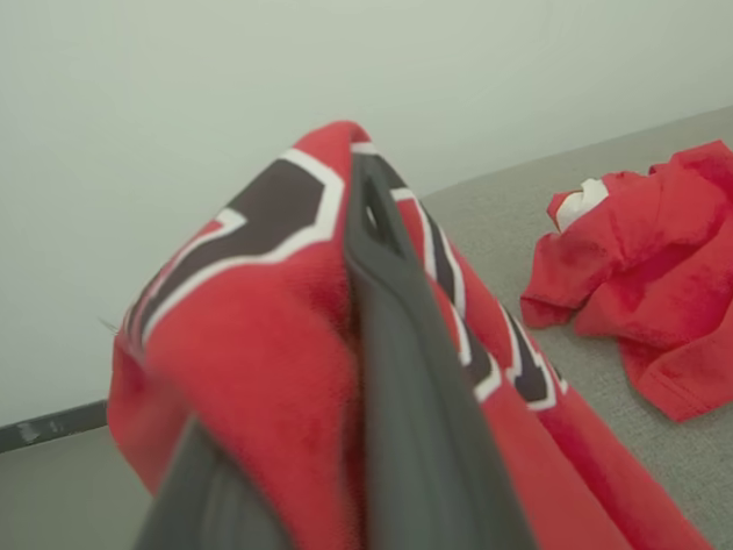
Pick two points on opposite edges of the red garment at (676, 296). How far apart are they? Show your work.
Physical size ≈ 14.3 cm
Endpoints: (643, 176), (708, 410)
Size in pixels = √((708 − 643)² + (410 − 176)²) = 243 px
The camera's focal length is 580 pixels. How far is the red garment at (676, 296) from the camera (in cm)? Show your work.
Depth = focal length × physical size ÷ size in pixels = 580 × 14.3 ÷ 243 = 34.1 cm
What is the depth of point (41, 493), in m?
0.92
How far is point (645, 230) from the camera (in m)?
0.35
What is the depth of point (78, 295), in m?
0.97
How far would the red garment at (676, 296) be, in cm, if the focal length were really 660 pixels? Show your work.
Depth = focal length × physical size ÷ size in pixels = 660 × 14.3 ÷ 243 = 38.8 cm
